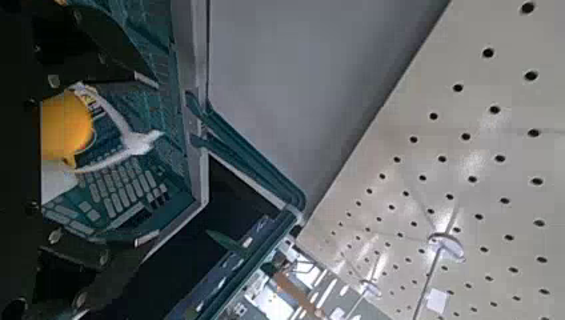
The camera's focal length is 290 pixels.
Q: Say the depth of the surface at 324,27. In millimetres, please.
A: about 288 millimetres
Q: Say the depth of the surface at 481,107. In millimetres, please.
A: about 208 millimetres
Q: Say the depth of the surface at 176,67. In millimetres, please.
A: about 206 millimetres
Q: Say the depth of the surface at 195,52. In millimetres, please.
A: about 184 millimetres
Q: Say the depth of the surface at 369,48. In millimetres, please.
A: about 271 millimetres
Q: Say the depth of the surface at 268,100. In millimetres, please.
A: about 399 millimetres
